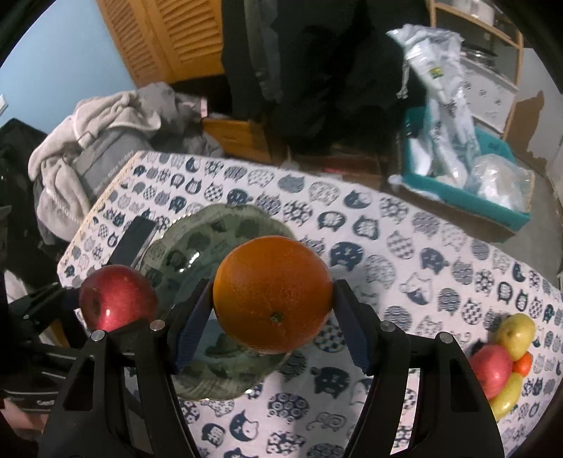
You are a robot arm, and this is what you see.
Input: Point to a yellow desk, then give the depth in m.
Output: I can't find the yellow desk in this picture.
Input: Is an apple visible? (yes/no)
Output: Yes
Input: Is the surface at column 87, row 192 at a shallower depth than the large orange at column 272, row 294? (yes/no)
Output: No
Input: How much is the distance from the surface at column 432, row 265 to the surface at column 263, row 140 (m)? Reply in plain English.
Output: The distance is about 0.692 m.
